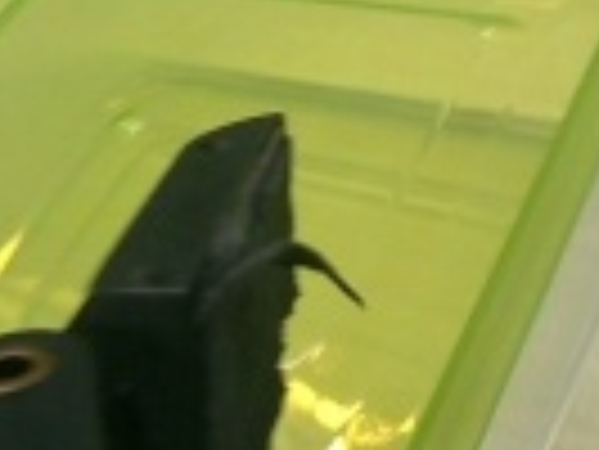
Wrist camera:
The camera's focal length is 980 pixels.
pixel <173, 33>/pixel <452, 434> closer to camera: pixel <452, 434>
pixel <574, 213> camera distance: 10.7cm
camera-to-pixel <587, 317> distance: 15.1cm
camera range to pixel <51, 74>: 19.1cm
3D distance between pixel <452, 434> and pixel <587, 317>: 6.2cm
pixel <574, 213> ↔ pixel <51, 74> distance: 11.7cm
